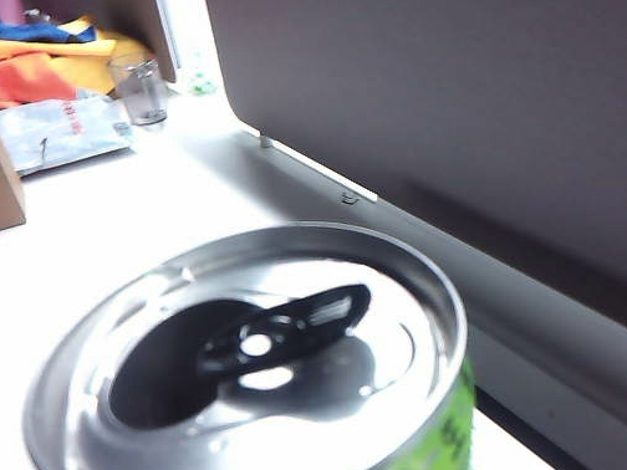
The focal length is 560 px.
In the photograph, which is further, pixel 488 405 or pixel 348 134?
pixel 348 134

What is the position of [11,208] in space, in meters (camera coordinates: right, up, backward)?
(-0.376, 0.033, -0.740)

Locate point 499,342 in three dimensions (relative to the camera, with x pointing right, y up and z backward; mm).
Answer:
(157, -91, -468)

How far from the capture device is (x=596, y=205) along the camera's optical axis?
40.0 centimetres

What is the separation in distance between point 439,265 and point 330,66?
0.841 feet

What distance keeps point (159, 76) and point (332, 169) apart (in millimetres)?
451

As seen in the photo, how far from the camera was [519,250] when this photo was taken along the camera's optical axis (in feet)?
1.577

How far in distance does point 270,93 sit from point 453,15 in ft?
1.207

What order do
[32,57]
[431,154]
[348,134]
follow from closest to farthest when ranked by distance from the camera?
[431,154] < [348,134] < [32,57]

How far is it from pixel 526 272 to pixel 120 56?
33.42 inches

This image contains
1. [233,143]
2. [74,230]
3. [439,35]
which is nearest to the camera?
[439,35]

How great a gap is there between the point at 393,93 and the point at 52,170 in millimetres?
578

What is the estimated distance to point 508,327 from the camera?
0.476 metres

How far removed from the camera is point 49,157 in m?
0.862

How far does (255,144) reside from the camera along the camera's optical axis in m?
0.885

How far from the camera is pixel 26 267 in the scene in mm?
666

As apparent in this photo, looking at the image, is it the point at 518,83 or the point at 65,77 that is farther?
the point at 65,77

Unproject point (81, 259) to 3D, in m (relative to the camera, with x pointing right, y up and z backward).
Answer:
(-0.263, -0.028, -0.667)

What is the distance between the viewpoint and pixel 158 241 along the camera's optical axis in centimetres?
67.7

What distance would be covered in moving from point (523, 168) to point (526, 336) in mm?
140

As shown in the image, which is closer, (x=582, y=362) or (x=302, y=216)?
(x=582, y=362)

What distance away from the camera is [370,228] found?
0.644 meters

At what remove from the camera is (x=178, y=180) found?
0.810 m
